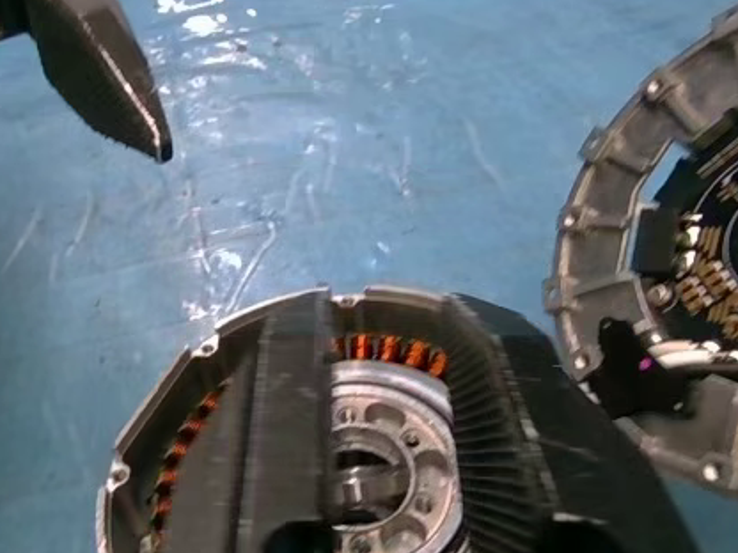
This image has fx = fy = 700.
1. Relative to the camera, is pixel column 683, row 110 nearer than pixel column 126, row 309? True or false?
true
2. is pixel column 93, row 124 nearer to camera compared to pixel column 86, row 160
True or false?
true
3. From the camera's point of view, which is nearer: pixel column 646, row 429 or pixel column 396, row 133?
pixel column 646, row 429
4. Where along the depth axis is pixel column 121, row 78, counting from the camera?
5.1 inches
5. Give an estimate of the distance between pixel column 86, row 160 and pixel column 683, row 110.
8.6 inches
